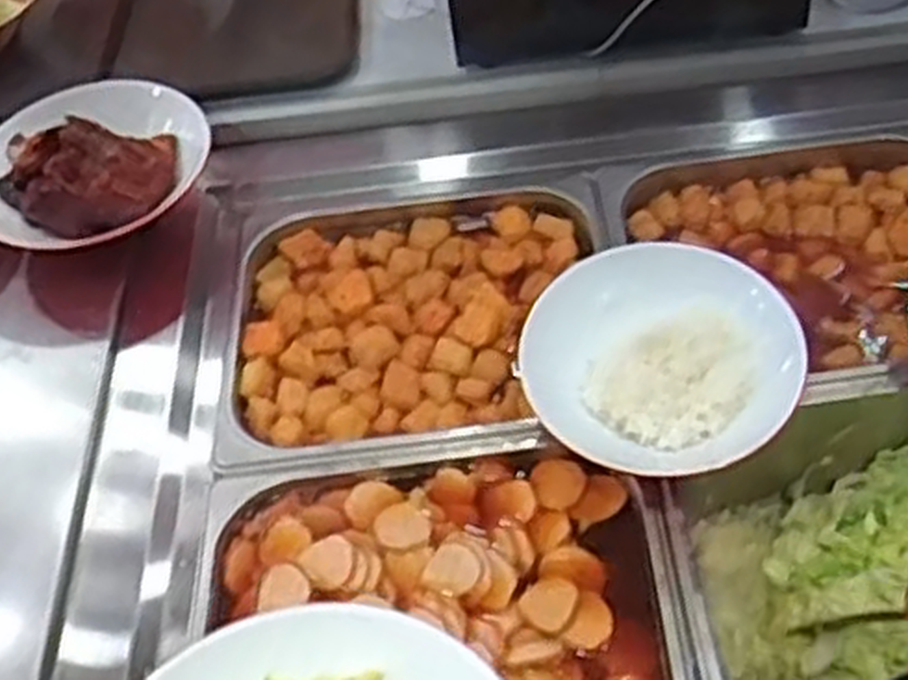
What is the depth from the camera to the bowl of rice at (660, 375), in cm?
80.4
